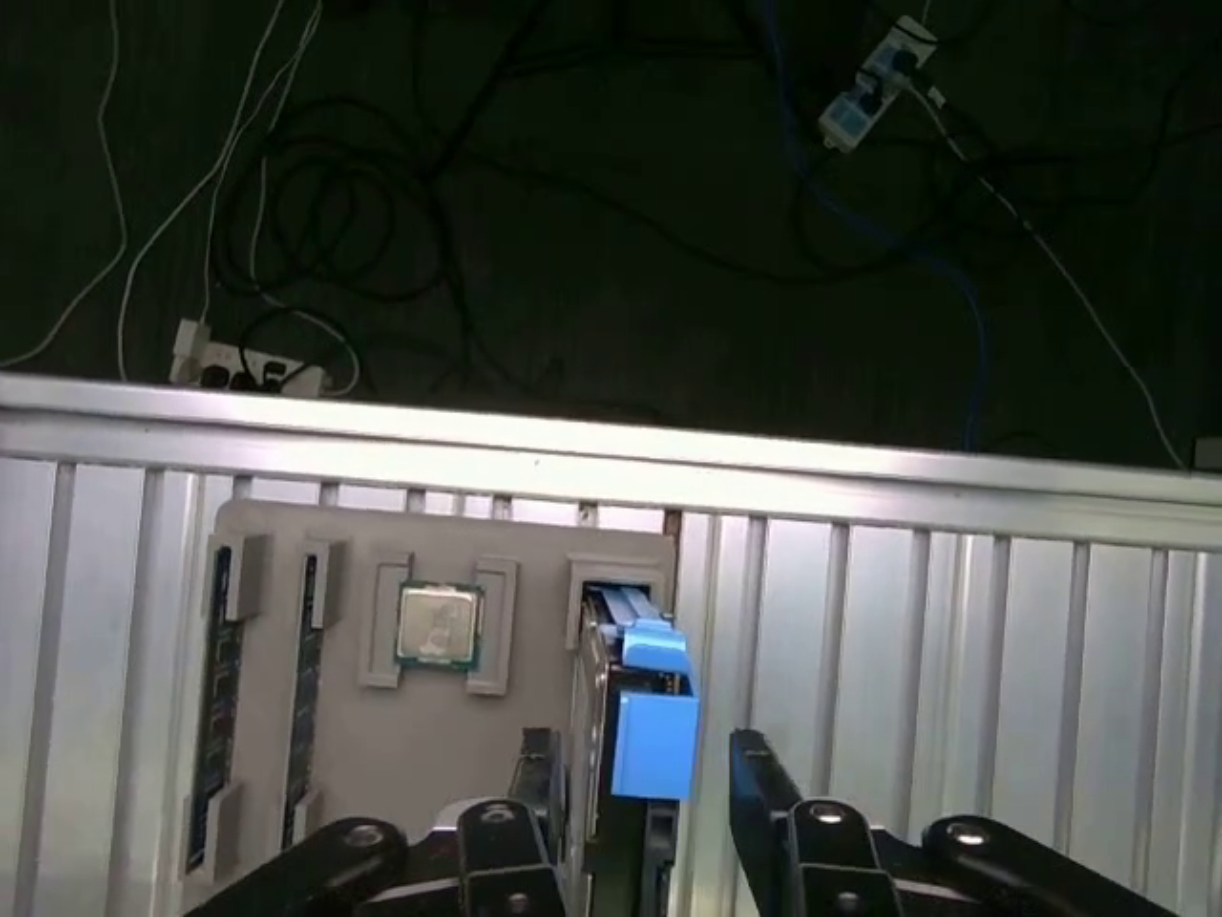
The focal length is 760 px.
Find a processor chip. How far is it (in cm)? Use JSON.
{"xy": [440, 612], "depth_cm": 32.7}
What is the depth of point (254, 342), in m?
1.171
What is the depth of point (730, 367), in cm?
118.8
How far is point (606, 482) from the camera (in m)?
0.352
